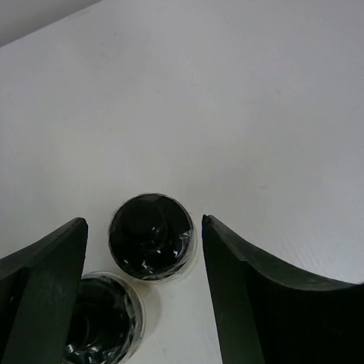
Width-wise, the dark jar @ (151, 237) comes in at 5.4 cm.
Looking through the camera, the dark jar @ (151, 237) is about 16.6 cm away.
